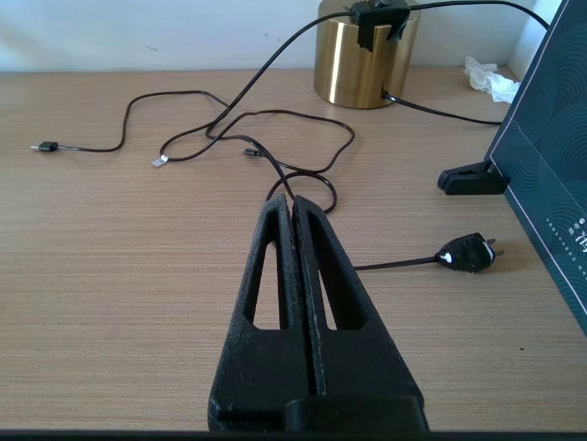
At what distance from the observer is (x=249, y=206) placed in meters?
0.40

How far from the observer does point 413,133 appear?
0.50m

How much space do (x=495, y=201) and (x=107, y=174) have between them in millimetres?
417

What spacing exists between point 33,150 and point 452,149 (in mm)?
498

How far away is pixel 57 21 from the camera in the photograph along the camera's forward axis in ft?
1.74

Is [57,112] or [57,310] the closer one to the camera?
[57,310]

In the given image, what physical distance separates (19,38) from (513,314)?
703 millimetres

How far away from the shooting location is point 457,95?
560mm

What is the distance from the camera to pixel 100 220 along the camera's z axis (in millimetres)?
377

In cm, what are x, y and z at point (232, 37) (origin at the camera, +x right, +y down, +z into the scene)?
(-9.0, -26.6, 56.9)

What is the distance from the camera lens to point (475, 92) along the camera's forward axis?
1.858ft

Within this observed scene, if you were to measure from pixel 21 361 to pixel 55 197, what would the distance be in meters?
0.18

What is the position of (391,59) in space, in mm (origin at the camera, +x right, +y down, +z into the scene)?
(116, -193, 485)

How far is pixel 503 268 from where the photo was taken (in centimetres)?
37.1

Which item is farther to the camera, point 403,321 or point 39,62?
point 39,62

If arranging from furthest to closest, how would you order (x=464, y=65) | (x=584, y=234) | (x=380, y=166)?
(x=464, y=65) > (x=380, y=166) > (x=584, y=234)

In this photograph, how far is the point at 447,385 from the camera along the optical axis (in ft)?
0.96

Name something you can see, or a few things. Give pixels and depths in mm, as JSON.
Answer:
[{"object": "dark teal patterned bag", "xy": [579, 160], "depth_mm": 338}, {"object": "black plug", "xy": [466, 253], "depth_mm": 361}]
